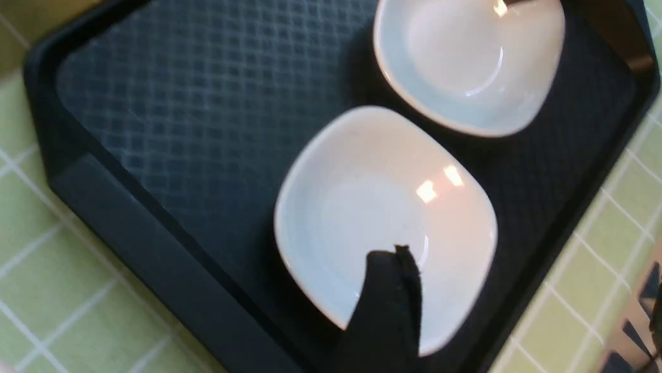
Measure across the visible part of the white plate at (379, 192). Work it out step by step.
Physical size ≈ 12.8 cm
Edge pixels: (294, 163), (475, 300)
Size in the image = √((475 − 294)² + (300 − 163)²) = 227 px
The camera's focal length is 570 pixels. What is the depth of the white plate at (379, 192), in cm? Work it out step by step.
Distance = focal length × physical size ÷ size in the image = 570 × 12.8 ÷ 227 = 32.1 cm
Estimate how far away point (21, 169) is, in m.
0.299
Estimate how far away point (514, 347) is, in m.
0.360
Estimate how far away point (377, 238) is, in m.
0.346
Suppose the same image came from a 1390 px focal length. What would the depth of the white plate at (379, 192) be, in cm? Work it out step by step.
Distance = focal length × physical size ÷ size in the image = 1390 × 12.8 ÷ 227 = 78.4 cm
